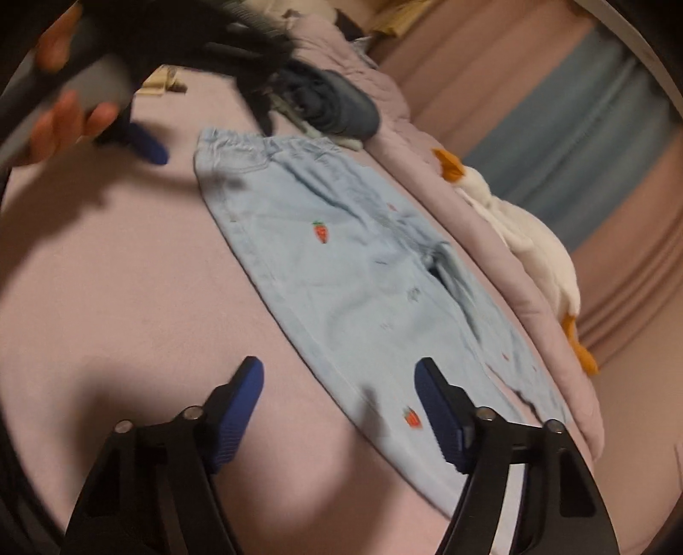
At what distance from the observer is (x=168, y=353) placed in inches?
3.51

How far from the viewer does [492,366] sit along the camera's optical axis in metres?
0.267

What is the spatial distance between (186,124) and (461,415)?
0.322 meters

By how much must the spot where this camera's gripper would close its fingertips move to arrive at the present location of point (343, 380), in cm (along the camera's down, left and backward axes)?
(1.0, 0.0, -0.3)

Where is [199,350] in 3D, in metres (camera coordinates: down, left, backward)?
(0.025, 0.061, -0.099)

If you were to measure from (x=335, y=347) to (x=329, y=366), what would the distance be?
0.044 feet

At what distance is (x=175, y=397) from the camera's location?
8.1cm

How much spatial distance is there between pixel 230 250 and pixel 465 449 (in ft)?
0.489

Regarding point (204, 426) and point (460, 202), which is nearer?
point (204, 426)

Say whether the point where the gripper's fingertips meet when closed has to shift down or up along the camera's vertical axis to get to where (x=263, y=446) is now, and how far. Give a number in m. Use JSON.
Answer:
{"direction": "down", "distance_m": 0.026}

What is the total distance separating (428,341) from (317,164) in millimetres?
220

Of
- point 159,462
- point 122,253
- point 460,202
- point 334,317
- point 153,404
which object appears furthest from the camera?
point 460,202

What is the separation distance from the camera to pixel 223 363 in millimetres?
103

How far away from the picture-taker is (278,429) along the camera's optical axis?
99 mm

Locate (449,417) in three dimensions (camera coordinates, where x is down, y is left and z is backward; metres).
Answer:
(0.040, -0.035, -0.072)

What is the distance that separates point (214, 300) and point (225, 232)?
4.8 cm

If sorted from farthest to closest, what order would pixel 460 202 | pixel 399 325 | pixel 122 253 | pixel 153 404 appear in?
pixel 460 202 > pixel 399 325 > pixel 122 253 > pixel 153 404

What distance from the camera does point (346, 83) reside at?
40.4 centimetres

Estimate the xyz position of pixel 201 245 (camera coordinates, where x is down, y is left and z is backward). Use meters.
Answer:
(-0.026, 0.079, -0.132)

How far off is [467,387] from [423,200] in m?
0.440

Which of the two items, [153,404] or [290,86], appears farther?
[290,86]

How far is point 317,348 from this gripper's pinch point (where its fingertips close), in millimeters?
17

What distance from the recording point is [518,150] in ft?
2.990

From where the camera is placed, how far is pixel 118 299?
0.085m

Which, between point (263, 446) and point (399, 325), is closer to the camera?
point (263, 446)

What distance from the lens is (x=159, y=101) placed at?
195 mm

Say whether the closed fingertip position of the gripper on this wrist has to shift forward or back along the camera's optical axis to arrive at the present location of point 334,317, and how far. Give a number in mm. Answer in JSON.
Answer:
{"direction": "forward", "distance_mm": 28}
